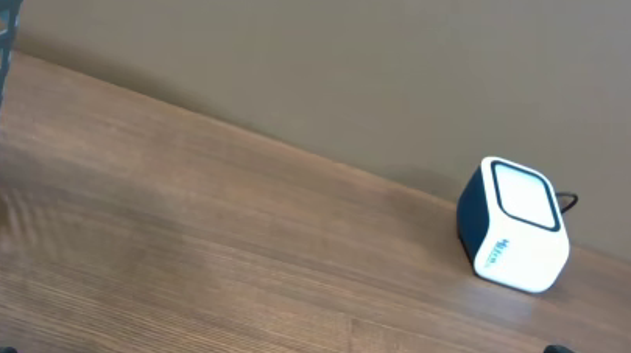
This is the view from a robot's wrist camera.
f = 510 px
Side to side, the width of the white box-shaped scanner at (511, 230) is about 11.6 cm.
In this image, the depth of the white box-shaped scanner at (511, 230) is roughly 48.3 cm.
